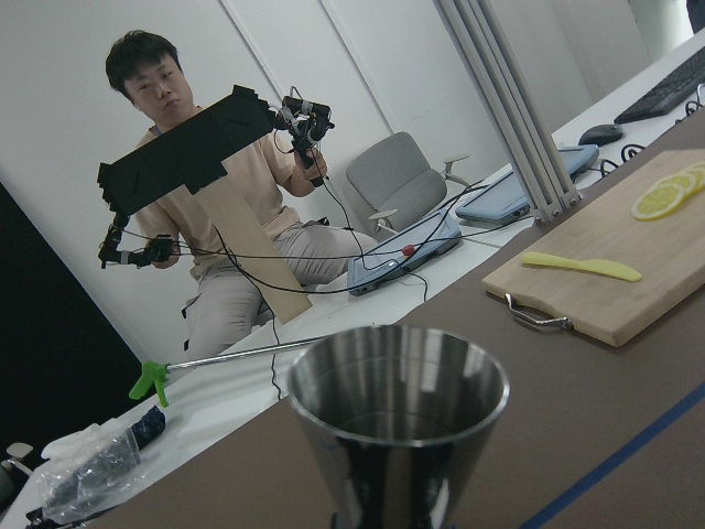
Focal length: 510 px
The spot at pixel <369, 77> sits 256.9 centimeters from the camera.
The distance of the spot at pixel <534, 272> from the spot at pixel <369, 77> is about 214.9 centimeters.
When the spot at pixel <644, 94> and the spot at pixel <204, 50> are compared by camera distance, the farther is the spot at pixel <204, 50>.
Relative to the camera, the spot at pixel <600, 215> sits at a depth of 66.3 centimeters.
Along the camera's viewing axis, the spot at pixel <376, 196> is 252.2 centimeters out.
The range from the camera to the spot at pixel <449, 266> is 95.3 centimeters.
